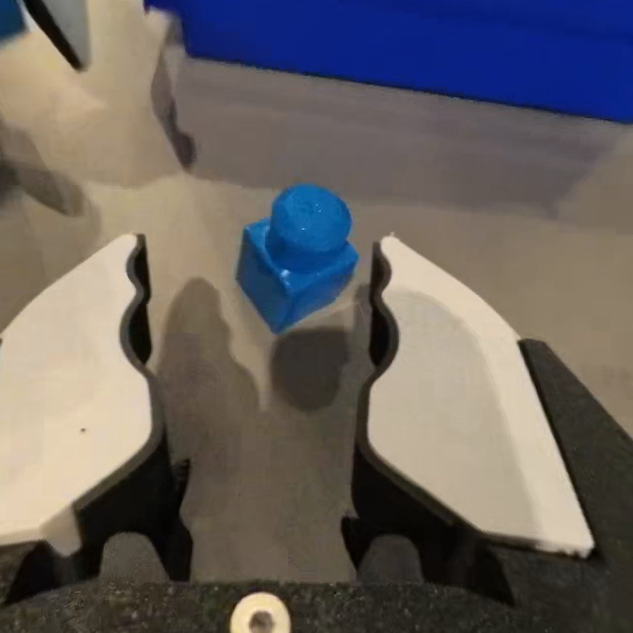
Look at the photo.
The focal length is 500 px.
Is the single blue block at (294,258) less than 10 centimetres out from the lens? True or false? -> False
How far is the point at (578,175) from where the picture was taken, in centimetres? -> 28.0 centimetres
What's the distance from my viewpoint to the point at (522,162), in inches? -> 10.9 inches
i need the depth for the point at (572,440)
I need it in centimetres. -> 7.8 centimetres
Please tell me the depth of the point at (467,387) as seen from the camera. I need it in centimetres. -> 8.4 centimetres
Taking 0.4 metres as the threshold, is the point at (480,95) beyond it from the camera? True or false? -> False
